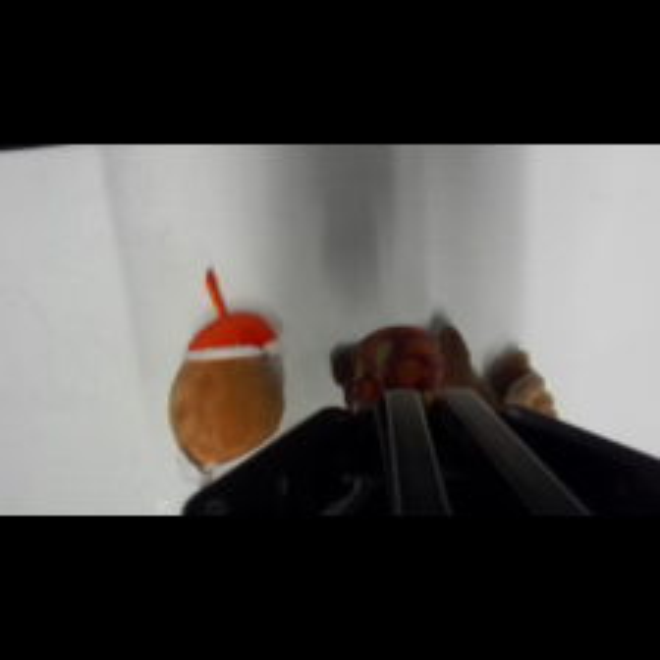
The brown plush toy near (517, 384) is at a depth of 312 mm.
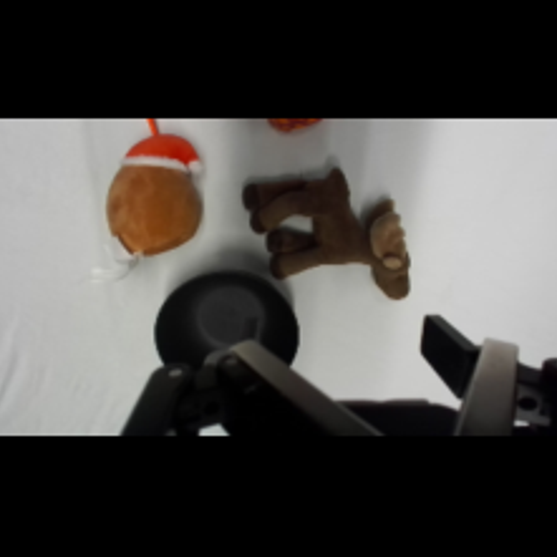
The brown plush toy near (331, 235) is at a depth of 358 mm.
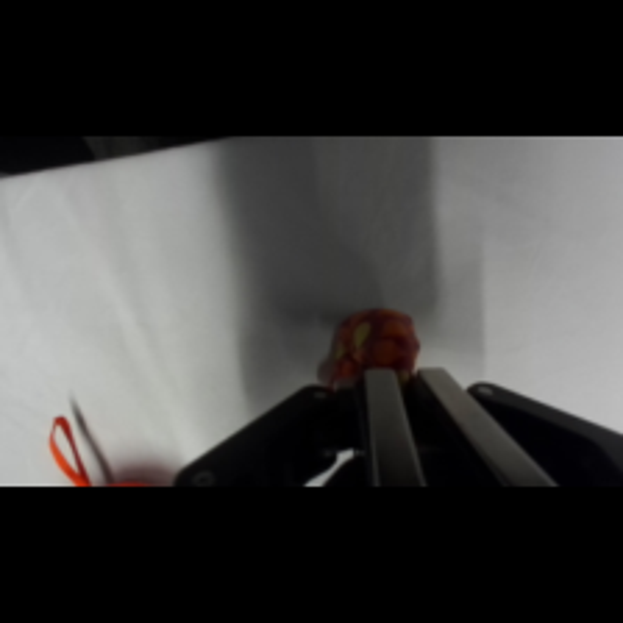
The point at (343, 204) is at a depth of 165 mm.
